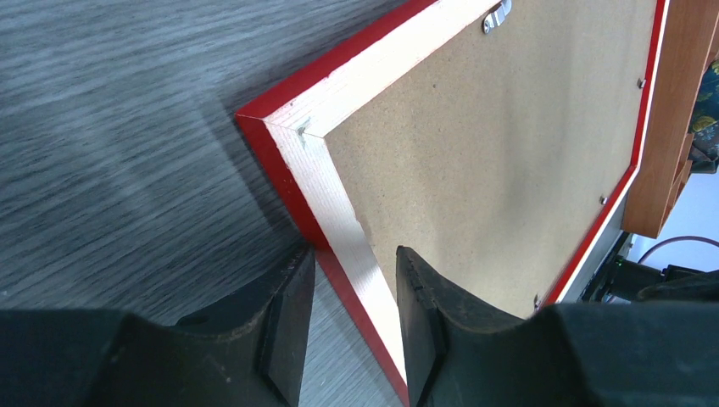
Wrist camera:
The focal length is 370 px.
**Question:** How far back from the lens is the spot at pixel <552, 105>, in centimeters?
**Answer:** About 27.3 cm from the camera.

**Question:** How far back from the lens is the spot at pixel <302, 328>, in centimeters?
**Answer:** About 11.7 cm from the camera.

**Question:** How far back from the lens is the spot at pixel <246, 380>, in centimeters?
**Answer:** About 6.1 cm from the camera.

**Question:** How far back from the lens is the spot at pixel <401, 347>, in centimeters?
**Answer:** About 19.0 cm from the camera.

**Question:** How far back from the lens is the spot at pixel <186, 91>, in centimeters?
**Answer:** About 10.5 cm from the camera.

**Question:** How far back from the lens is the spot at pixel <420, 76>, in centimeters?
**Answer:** About 16.0 cm from the camera.

